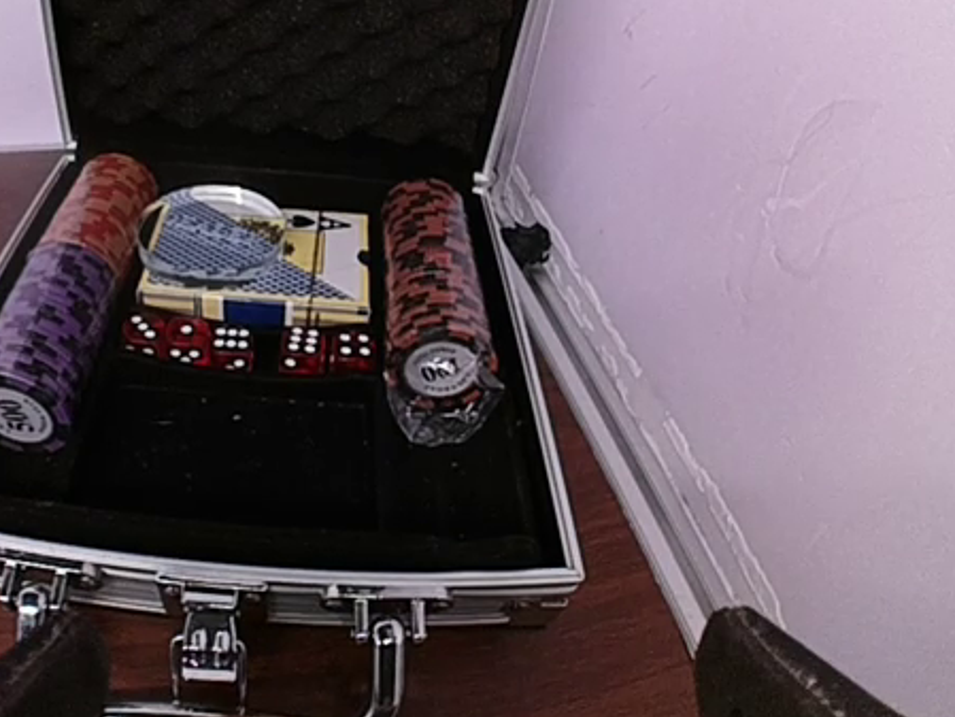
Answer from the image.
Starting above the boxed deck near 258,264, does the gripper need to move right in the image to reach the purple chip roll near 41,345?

no

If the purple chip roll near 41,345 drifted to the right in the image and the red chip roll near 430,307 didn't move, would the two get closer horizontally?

yes

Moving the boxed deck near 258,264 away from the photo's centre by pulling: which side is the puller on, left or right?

left

